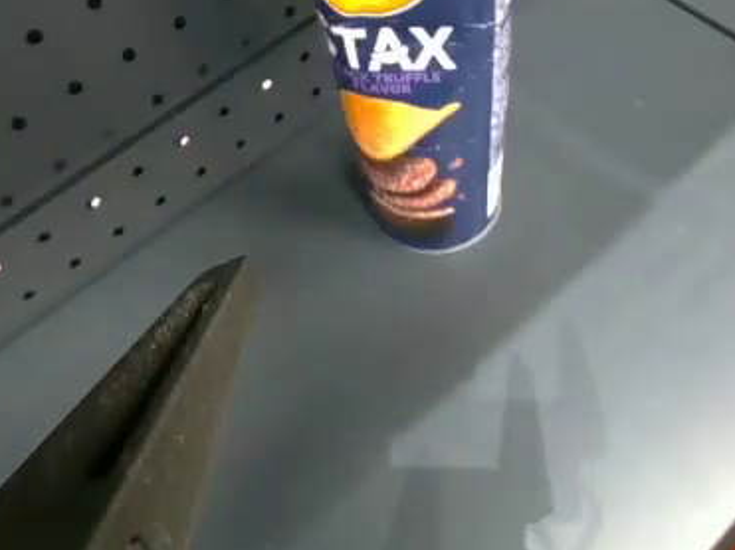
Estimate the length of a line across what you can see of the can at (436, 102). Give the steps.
Actual size ≈ 5.5 cm
Endpoints: (341, 102), (506, 102)
Size in the image = 506 - 341 = 165 px
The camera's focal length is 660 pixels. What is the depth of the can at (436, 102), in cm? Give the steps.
Distance from the camera = focal length · actual size / size in the image = 660 · 5.5 / 165 = 22.0 cm
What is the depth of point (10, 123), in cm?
22.8
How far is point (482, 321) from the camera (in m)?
0.288
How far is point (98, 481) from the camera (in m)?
0.075
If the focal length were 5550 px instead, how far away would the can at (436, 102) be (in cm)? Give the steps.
Distance from the camera = focal length · actual size / size in the image = 5550 · 5.5 / 165 = 185.0 cm
